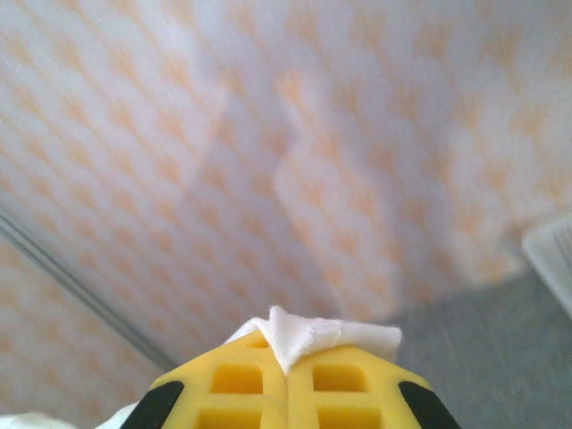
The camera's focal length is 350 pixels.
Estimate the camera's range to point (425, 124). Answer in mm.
552 mm
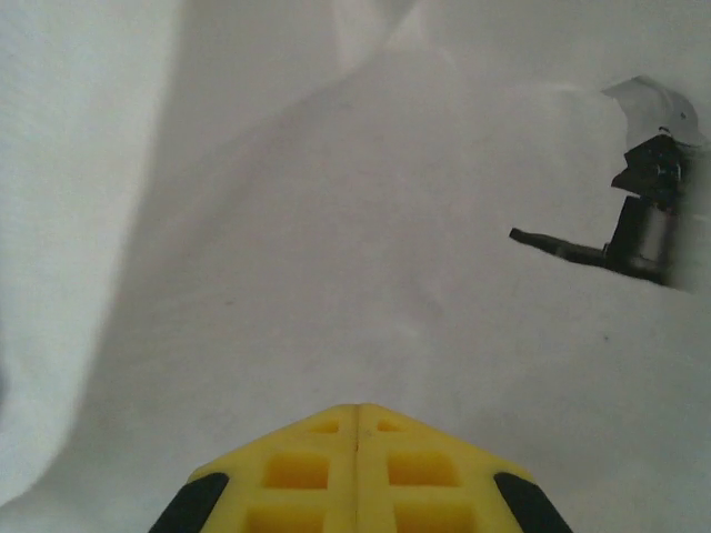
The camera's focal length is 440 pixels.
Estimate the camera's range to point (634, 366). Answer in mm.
160 mm
